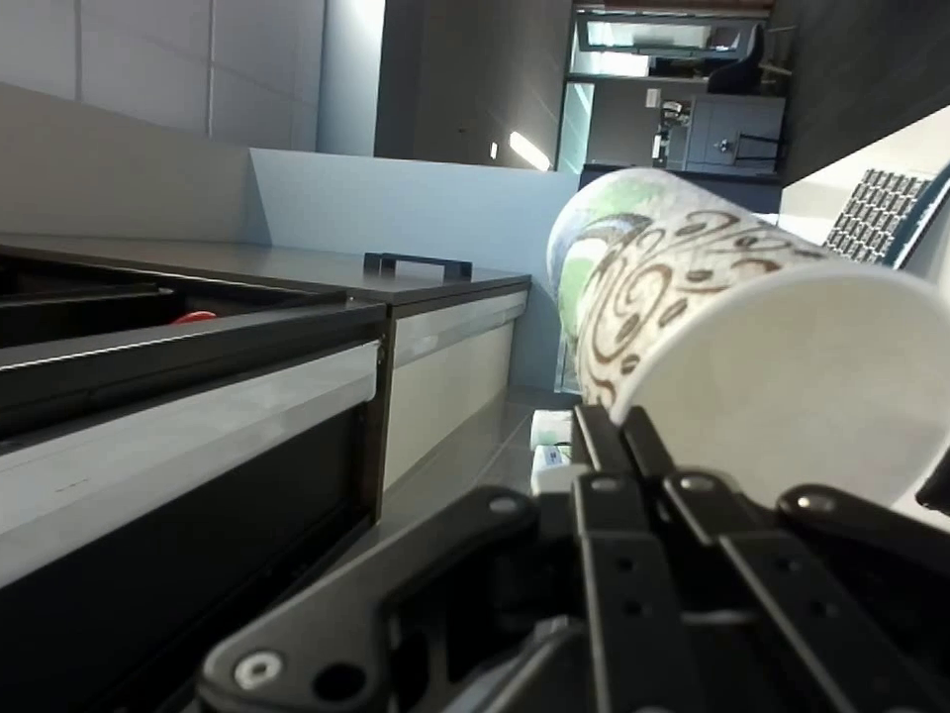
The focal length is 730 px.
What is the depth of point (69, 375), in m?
0.488
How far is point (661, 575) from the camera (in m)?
0.095
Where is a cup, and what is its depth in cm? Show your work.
Location: (783, 353)
Edge pixels: (583, 282), (946, 435)
Size in the image = sqrt((946 - 583)**2 + (435 - 282)**2) = 394 px
Actual size ~ 9.9 cm
Distance = focal length * actual size / size in the image = 730 * 9.9 / 394 = 18.3 cm
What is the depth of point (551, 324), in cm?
235.1
